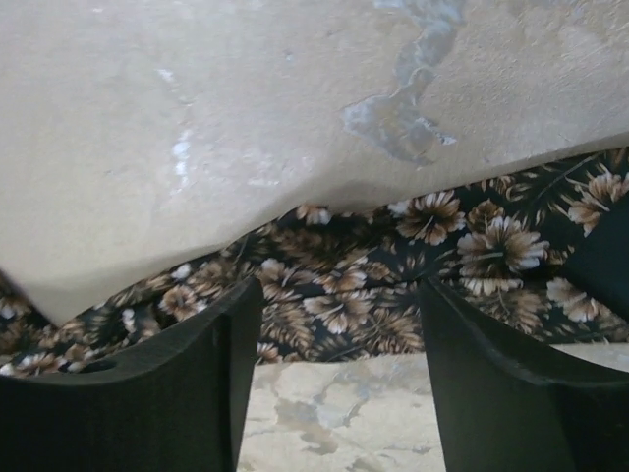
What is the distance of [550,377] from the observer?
6.3cm

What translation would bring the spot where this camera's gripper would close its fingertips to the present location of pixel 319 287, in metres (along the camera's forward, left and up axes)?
(0.025, 0.007, -0.003)

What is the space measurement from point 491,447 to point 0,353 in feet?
0.838

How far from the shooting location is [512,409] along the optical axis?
0.065 metres

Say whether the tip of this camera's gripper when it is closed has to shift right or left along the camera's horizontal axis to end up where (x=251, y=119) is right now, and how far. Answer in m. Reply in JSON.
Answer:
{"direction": "left", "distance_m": 0.031}

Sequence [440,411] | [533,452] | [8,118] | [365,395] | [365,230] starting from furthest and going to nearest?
[365,395]
[8,118]
[365,230]
[440,411]
[533,452]

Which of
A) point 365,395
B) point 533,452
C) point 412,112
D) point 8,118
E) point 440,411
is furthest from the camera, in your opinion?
point 365,395

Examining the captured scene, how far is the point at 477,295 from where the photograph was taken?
0.152 metres

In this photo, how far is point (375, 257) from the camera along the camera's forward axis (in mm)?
160

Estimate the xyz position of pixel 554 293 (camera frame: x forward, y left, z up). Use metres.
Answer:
(0.142, -0.084, -0.020)

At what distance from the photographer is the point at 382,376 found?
0.201 metres

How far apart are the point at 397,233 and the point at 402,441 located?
0.431 feet

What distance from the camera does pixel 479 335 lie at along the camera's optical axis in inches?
3.50

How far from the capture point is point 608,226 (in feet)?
0.424

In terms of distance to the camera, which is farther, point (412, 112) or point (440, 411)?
point (412, 112)

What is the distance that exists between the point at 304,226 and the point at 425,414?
11.8 centimetres

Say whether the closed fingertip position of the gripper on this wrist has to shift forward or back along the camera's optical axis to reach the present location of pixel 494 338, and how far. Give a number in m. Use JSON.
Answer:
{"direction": "back", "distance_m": 0.062}

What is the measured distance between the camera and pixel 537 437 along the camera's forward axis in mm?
57

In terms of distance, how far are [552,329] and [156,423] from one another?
142mm

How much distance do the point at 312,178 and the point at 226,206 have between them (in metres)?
0.039

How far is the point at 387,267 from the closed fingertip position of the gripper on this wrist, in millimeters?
24

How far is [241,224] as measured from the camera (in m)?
0.177

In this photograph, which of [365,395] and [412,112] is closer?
[412,112]

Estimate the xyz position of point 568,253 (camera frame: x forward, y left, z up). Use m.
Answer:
(0.136, -0.085, -0.006)

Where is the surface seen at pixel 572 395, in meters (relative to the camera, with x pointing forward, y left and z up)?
(0.047, -0.030, -0.019)

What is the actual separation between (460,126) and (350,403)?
0.150 m
